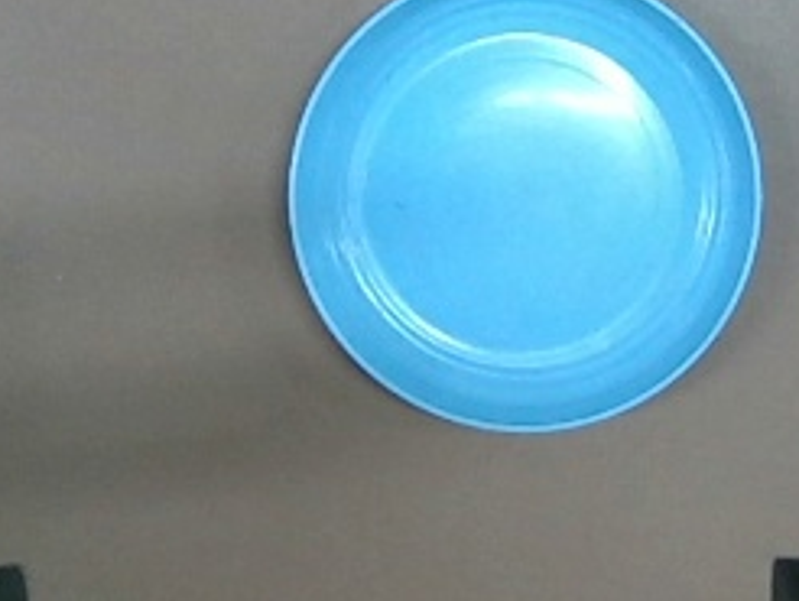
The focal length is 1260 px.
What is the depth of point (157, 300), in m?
0.555
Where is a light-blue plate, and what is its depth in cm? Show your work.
Pixel: (524, 167)
Edges: (290, 196), (761, 196)
Apparent size = 761 − 290 = 471 px
Actual size ≈ 19.8 cm
Depth = focal length × actual size / apparent size = 1260 × 19.8 / 471 = 53.0 cm
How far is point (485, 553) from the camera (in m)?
0.555
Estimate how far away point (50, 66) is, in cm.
55.2
